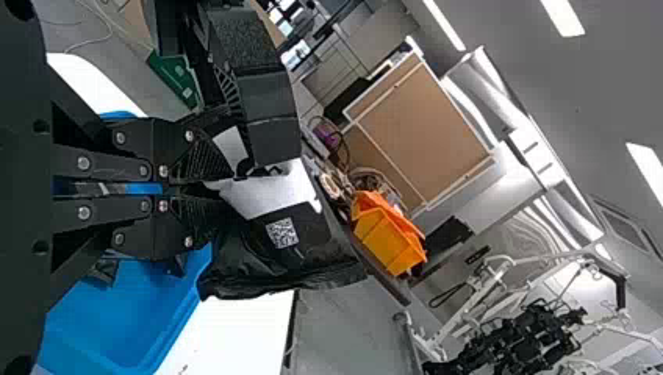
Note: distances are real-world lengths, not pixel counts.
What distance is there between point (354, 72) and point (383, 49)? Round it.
0.7 metres.

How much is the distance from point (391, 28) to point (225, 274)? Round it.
6.4 metres.

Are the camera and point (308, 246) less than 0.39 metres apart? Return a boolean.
True

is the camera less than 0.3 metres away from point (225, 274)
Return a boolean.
True

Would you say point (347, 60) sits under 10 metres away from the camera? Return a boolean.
True

